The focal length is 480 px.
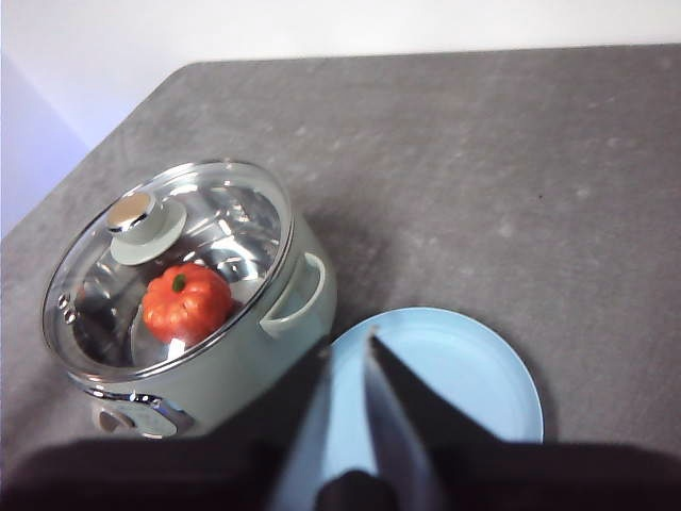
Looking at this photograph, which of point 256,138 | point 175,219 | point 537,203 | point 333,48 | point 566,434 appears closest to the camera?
point 566,434

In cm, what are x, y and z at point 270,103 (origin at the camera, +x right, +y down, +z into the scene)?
(-13.3, -25.6, 81.8)

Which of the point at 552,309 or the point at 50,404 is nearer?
the point at 552,309

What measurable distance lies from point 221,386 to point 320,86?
0.576m

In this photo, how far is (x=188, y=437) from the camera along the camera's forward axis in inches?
15.87

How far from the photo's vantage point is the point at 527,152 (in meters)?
0.566

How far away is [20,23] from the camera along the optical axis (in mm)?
1190

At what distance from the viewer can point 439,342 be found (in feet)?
1.444

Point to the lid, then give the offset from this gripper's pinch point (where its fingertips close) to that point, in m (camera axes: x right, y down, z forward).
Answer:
(230, 213), offset (-0.125, -0.069, 0.371)

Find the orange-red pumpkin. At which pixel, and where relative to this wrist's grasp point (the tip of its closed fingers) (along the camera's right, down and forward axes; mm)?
(185, 301), offset (-145, 17, 293)

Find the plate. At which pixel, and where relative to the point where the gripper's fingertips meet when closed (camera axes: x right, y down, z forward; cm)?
(458,373), offset (9.5, 7.8, 28.5)

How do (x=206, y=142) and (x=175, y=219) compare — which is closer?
(x=175, y=219)

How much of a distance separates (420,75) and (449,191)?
0.262 meters

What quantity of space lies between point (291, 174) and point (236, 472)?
0.643 m

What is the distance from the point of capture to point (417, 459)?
78mm

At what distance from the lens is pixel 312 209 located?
61.8cm

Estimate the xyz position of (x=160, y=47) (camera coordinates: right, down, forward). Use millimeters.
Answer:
(-410, -448, 1046)

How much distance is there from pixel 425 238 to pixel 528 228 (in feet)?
0.352

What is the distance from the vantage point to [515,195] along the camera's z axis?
1.744ft

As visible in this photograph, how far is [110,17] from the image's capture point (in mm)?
1035
